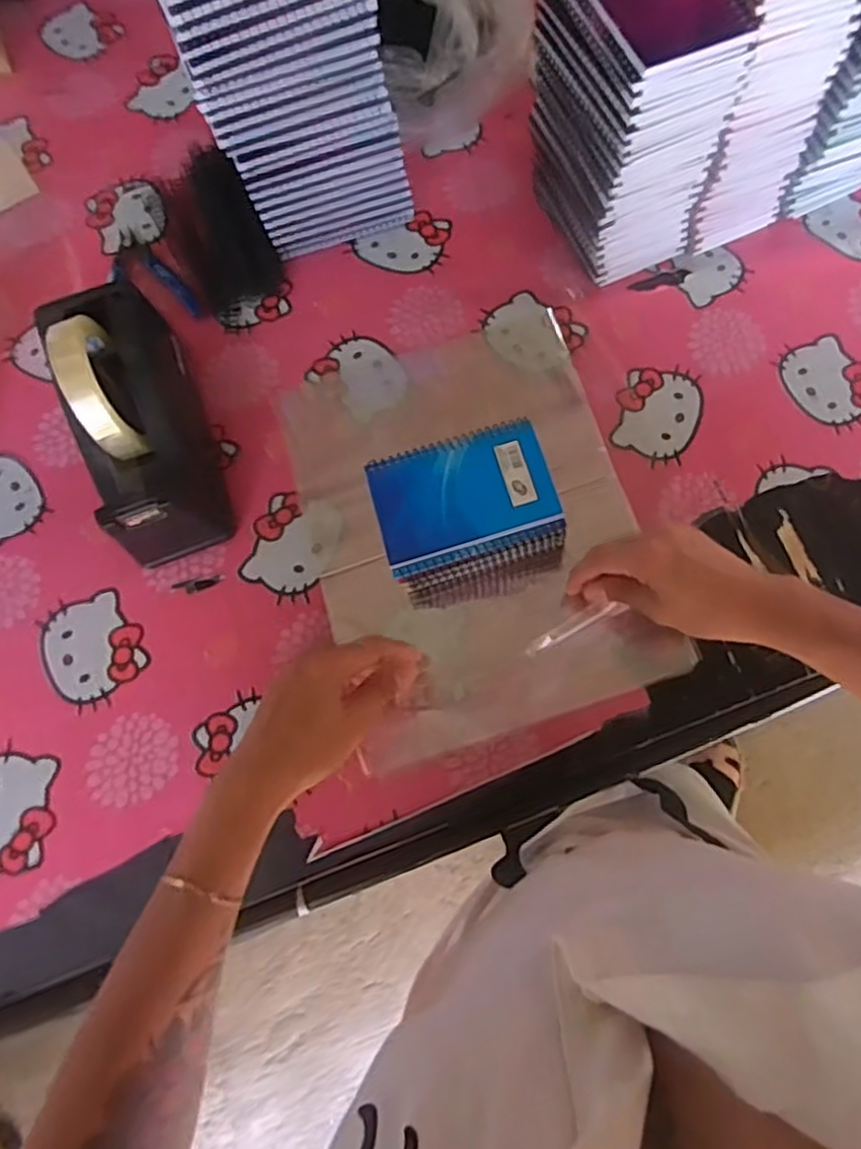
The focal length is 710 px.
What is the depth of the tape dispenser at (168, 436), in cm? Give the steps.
Edges: (97, 286), (182, 558)
Real size ≈ 21.9 cm
Size in pixels = √((182 - 97)² + (558 - 286)²) = 285 px
Distance from the camera = focal length × real size / size in pixels = 710 × 21.9 / 285 = 54.6 cm
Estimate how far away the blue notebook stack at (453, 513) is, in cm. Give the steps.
Edges: (382, 545), (559, 494)
Real size ≈ 14.0 cm
Size in pixels = √((559 - 382)² + (545 - 494)²) = 184 px
Distance from the camera = focal length × real size / size in pixels = 710 × 14.0 / 184 = 54.0 cm
